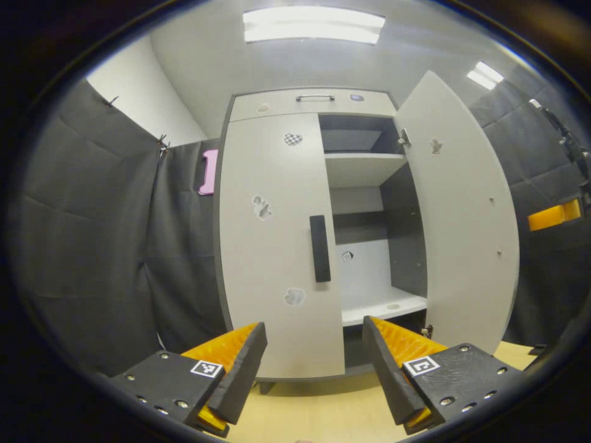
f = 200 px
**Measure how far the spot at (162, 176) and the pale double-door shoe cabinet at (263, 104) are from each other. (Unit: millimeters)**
873 mm

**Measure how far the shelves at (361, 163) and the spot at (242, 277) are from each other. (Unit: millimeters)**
460 mm

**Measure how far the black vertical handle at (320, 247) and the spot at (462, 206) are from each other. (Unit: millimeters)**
299 mm

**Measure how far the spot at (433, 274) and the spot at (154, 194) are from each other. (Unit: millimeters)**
1359 mm

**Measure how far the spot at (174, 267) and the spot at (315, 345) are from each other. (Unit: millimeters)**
867 mm

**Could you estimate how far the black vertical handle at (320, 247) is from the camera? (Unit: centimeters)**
37.1 cm

